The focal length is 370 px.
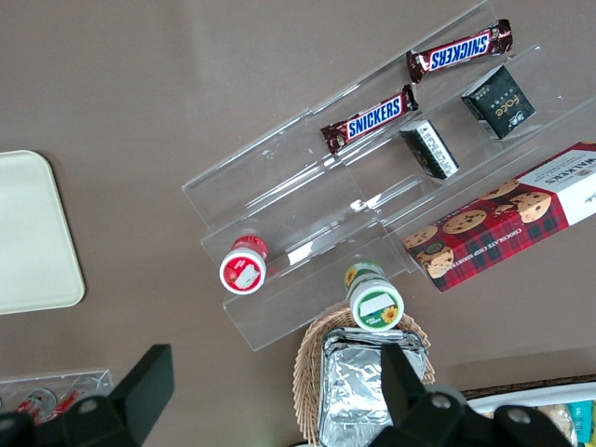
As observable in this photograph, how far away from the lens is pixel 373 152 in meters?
0.567

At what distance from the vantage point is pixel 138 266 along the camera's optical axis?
603 millimetres

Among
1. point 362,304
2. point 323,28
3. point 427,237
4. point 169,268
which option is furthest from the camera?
point 169,268

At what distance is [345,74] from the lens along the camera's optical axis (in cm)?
54.0

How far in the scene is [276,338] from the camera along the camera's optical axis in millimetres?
498

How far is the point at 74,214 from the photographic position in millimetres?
582

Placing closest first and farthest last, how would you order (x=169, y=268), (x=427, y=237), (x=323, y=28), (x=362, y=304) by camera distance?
1. (x=362, y=304)
2. (x=427, y=237)
3. (x=323, y=28)
4. (x=169, y=268)

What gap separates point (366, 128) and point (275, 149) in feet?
0.476

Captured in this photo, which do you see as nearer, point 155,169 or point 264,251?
point 264,251

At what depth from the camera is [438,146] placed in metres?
0.436

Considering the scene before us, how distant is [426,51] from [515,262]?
0.364 metres

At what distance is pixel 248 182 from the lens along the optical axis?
567 millimetres

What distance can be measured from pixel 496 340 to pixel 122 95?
72.1 cm

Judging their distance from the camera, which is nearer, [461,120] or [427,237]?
[427,237]

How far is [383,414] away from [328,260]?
0.265m

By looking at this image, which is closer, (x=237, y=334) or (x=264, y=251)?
(x=264, y=251)

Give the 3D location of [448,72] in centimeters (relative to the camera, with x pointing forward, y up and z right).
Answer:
(53.3, 21.4, 20.8)

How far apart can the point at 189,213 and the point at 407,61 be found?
391mm

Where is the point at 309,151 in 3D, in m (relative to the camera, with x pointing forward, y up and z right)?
(0.560, 0.105, 0.009)

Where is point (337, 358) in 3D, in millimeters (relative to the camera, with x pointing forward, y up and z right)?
(555, -208, 51)

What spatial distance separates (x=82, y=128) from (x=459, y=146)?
0.566 m

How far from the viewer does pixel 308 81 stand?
0.542 metres

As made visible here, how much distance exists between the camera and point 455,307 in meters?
0.626
